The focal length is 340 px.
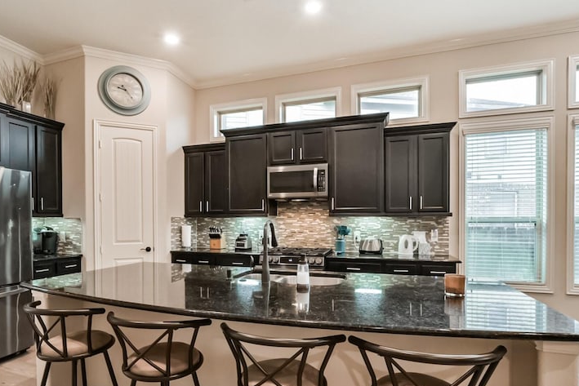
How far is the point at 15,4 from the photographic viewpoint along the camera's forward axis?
3.26m

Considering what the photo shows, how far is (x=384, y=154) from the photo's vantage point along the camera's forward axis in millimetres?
4209

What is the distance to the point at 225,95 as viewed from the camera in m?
5.20

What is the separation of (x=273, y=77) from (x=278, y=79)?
0.07 m

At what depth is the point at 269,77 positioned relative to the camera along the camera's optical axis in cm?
500

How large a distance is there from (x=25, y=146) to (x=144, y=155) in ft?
4.26

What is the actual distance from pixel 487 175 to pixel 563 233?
3.11 ft

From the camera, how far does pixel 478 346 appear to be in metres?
1.58

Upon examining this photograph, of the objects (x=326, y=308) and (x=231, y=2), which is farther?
(x=231, y=2)

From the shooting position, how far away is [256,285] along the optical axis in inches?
83.7

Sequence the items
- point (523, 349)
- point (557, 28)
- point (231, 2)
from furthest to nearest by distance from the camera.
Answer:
1. point (557, 28)
2. point (231, 2)
3. point (523, 349)

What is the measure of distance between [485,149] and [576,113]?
0.89m

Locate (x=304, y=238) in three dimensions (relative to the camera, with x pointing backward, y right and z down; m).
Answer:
(-4.67, 0.18, 0.63)

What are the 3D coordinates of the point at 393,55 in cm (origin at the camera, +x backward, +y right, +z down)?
(-450, 126, -169)

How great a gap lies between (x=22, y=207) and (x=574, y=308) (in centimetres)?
580

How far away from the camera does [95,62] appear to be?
4152 millimetres

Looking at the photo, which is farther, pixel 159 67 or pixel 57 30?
pixel 159 67

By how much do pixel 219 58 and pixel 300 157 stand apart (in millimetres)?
1684

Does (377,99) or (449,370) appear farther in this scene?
(377,99)

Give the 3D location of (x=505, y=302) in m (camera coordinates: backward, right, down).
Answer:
(-1.76, 1.06, 0.55)

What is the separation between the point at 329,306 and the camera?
5.34 feet

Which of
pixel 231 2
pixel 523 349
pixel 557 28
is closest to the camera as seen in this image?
pixel 523 349

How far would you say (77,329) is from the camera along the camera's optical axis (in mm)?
2245
